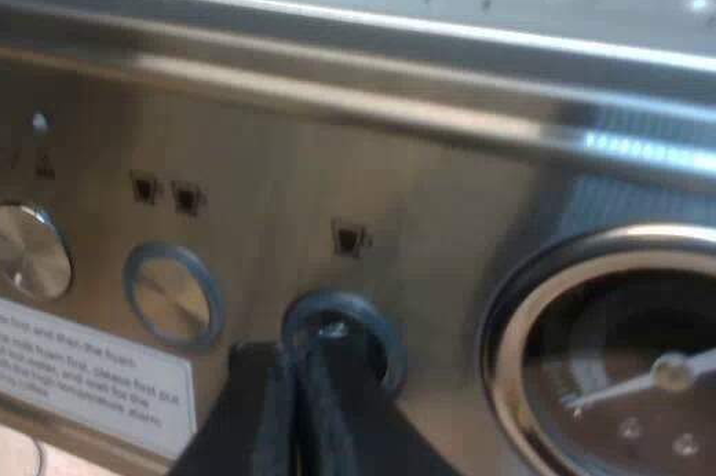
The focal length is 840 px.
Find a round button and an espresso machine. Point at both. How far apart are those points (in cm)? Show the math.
Round button: pixel (25, 245), depth ≈ 14.9 cm
Espresso machine: pixel (255, 164), depth ≈ 12.0 cm
Offset across the image ≈ 4.4 cm
Depth offset = 14.9 - 12.0 = 2.9 cm
Total distance = √(offset across the image² + depth offset²) = √(4.4² + 2.9²) = 5.3 cm
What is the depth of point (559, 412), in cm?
11.8
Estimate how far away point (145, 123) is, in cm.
12.5
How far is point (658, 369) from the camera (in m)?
0.110
